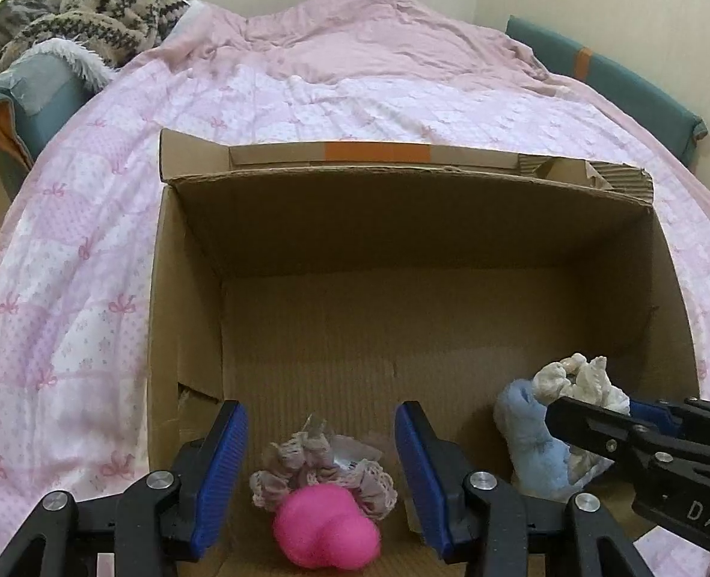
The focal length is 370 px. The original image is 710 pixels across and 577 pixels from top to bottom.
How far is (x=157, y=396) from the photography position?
4.37 inches

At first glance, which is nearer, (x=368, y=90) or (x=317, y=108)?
(x=317, y=108)

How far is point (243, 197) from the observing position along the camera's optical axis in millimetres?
155

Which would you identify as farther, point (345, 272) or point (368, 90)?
point (368, 90)

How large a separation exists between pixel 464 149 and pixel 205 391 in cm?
31.0

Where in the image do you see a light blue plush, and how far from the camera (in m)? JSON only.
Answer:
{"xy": [535, 450], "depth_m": 0.177}

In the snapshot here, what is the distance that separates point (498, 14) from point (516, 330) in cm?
174.0

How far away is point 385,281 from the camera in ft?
0.810

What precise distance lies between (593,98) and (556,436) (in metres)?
1.081

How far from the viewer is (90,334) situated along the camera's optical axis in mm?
228

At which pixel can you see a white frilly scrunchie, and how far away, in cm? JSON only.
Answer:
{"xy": [580, 381], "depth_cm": 14.2}

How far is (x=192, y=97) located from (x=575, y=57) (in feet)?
4.074

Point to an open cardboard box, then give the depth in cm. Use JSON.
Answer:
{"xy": [385, 239], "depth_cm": 20.8}

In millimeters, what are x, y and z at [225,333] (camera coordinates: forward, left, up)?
(220, 81, -27)

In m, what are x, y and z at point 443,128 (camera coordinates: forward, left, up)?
(0.550, -0.147, 0.259)

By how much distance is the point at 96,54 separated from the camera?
381mm

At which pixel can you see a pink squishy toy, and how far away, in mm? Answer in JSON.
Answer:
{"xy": [326, 528], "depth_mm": 140}

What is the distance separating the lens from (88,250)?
0.893 feet

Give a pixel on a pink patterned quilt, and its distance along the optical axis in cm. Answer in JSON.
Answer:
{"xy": [85, 263], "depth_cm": 26.6}

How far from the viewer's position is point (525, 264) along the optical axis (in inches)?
10.21

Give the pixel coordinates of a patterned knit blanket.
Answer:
(85, 17)

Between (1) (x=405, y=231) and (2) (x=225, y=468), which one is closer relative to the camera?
(2) (x=225, y=468)

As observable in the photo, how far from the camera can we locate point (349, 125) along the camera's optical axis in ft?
1.780
